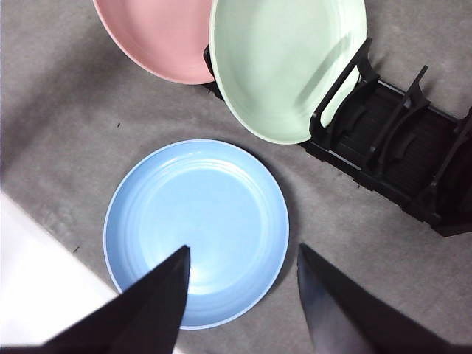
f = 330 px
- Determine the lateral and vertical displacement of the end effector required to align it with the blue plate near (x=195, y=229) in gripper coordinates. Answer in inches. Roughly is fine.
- Left by 2 in, then down by 5 in
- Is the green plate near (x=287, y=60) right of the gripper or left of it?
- Right
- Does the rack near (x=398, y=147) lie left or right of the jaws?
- Right
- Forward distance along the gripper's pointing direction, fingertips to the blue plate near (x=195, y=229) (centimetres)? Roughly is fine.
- ~22 cm
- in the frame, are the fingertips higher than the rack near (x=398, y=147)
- No
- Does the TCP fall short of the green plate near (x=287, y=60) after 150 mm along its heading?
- Yes
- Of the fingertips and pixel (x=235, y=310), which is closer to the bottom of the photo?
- Pixel (x=235, y=310)
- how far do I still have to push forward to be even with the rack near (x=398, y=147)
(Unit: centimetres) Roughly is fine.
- ~24 cm
